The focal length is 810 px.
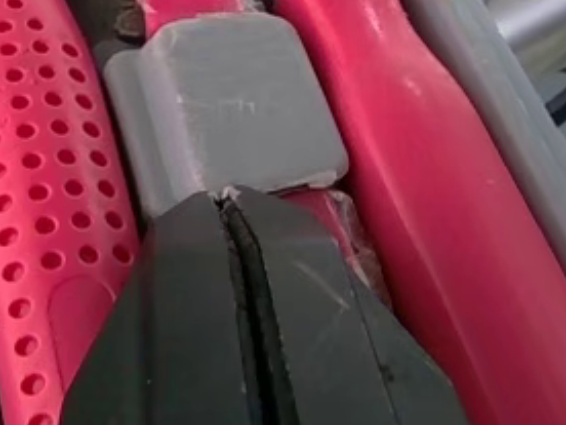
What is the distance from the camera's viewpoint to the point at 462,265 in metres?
0.105

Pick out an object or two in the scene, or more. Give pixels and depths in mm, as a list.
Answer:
- pink hammer (27,175): 97 mm

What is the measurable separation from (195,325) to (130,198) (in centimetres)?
4.2

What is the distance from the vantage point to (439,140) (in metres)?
0.114

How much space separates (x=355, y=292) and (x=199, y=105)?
42 millimetres

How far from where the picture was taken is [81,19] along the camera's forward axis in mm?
120

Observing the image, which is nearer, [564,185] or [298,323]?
[298,323]

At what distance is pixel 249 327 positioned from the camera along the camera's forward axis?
73 millimetres

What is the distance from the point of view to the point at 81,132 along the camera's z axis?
103mm

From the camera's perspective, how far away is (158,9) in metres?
0.117

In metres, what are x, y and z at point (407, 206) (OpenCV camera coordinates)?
(0.016, -0.001, 0.110)

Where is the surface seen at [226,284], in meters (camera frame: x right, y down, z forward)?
(-0.005, 0.007, 0.075)

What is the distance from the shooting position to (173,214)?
90mm

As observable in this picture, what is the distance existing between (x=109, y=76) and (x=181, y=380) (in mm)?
59

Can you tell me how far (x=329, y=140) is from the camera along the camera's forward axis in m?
0.113

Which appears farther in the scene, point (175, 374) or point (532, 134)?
point (532, 134)

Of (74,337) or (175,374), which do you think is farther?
(74,337)
